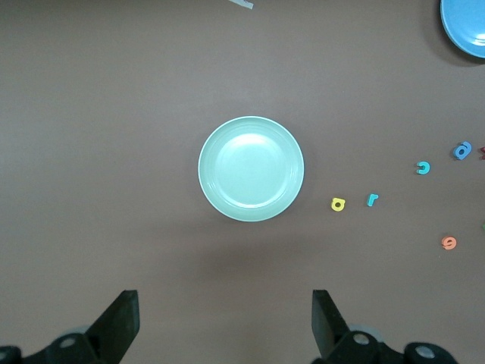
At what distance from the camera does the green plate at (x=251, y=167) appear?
56.4 cm from the camera.
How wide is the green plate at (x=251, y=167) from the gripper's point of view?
About 19.5 cm.
